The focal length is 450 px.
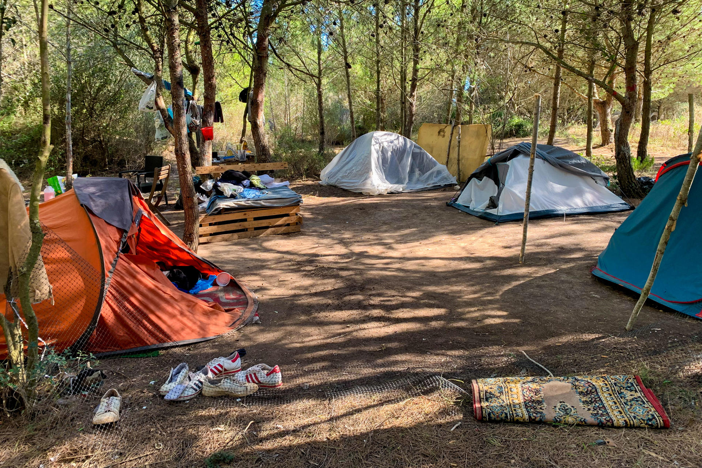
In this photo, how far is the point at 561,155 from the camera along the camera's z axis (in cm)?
842

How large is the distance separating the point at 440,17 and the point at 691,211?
10.3 meters

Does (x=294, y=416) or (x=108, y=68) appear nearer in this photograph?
(x=294, y=416)

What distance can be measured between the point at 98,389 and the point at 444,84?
577 inches

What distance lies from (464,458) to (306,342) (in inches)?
71.9

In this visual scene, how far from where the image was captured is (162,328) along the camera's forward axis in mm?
3635

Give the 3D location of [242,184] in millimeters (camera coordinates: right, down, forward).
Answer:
(-1893, -872, 7777)

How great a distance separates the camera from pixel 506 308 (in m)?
4.35

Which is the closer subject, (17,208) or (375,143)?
(17,208)

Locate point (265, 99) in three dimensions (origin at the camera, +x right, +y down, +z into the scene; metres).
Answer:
(-4.36, -6.85, 22.64)

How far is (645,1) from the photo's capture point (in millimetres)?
7199

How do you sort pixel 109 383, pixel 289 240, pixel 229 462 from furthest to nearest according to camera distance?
pixel 289 240, pixel 109 383, pixel 229 462

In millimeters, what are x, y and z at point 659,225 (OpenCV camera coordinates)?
(3142, -84, 4543)

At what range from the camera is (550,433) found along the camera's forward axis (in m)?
2.39

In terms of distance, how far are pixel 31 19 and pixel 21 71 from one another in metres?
1.71

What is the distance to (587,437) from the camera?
2340 millimetres

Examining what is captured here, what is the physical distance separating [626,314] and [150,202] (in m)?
7.18

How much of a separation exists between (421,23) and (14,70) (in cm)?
1109

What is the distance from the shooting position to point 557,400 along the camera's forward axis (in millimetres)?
2559

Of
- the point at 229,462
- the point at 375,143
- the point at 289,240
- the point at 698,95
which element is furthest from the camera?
the point at 698,95

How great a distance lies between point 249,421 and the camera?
2586 millimetres

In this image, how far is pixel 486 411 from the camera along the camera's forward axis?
2.53 metres

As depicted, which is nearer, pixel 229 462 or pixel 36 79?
pixel 229 462
